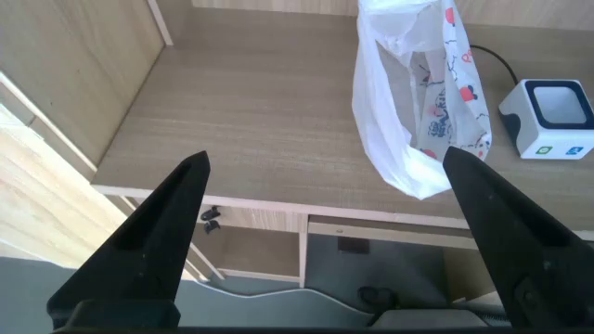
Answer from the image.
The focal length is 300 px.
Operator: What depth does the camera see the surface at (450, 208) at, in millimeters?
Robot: 431 millimeters
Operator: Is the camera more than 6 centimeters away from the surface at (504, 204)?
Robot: yep
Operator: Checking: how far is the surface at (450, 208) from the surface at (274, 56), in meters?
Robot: 0.422 meters
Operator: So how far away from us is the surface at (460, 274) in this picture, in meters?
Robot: 0.976 meters
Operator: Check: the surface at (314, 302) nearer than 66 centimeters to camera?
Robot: nope
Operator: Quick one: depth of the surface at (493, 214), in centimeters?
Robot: 9.8 centimeters
